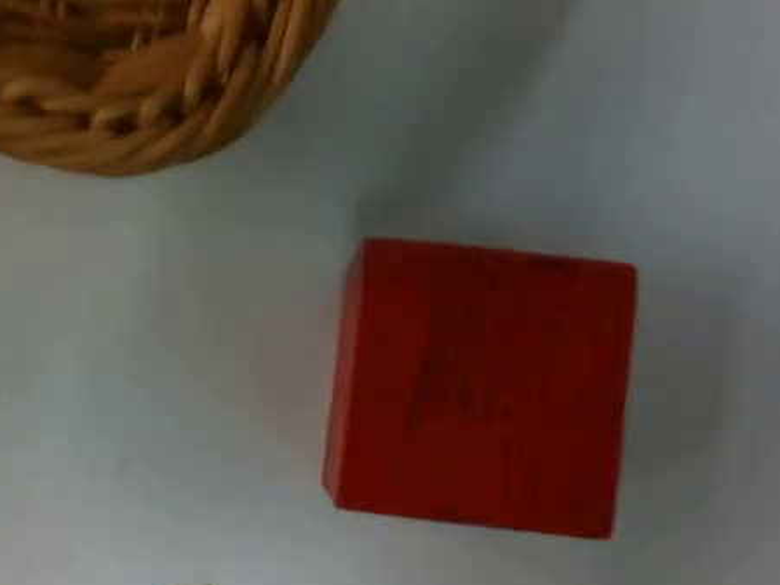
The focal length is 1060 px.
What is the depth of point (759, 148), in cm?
23.7
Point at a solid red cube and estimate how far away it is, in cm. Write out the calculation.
Location: (484, 359)
Edge pixels: (466, 521), (497, 251)
Size in the image = √((497 - 466)² + (521 - 251)²) = 272 px
Physical size ≈ 4.8 cm
Distance from the camera = focal length · physical size / size in the image = 1060 · 4.8 / 272 = 18.7 cm
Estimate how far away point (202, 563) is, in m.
0.235
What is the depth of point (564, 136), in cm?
23.7
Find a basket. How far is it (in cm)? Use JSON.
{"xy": [110, 51], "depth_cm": 22.7}
